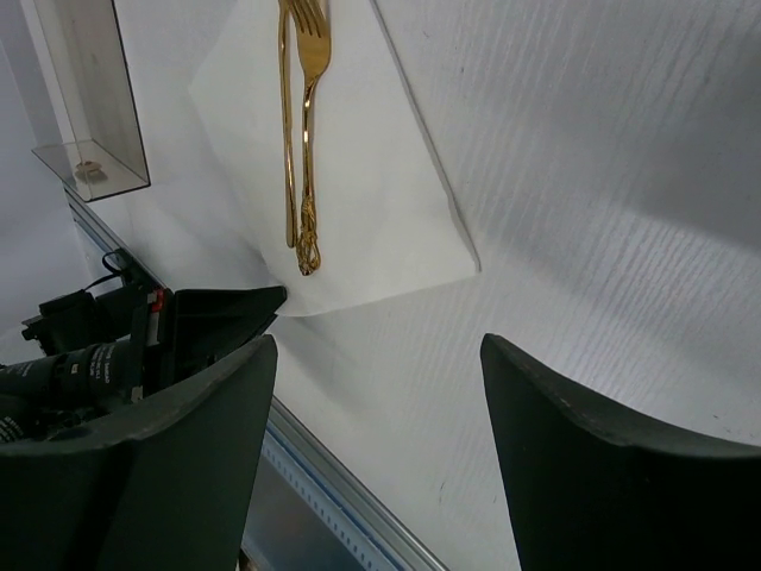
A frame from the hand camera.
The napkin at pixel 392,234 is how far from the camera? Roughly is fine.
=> 268 mm
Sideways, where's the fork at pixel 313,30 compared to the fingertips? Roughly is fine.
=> 34 mm left
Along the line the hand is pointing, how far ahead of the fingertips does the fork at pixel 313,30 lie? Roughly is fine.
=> 182 mm
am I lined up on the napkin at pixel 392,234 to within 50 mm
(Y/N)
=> N
